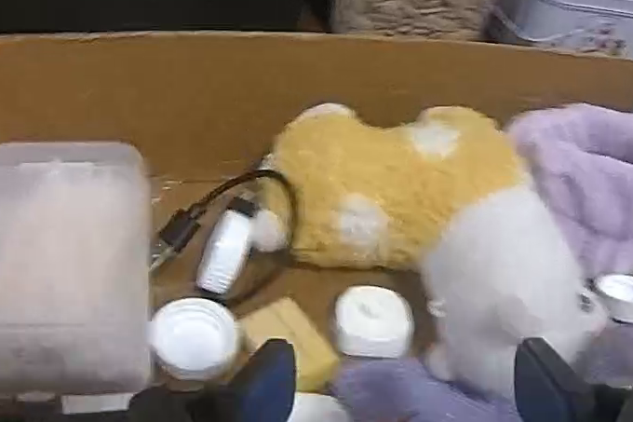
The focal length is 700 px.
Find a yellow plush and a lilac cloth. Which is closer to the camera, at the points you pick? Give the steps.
Yellow plush: pixel (378, 194), depth ≈ 24.3 cm
Lilac cloth: pixel (611, 177), depth ≈ 27.4 cm
Comparison: 24.3 < 27.4
Answer: yellow plush
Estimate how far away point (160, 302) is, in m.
0.236
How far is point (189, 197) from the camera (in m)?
0.280
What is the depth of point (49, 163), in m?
0.217
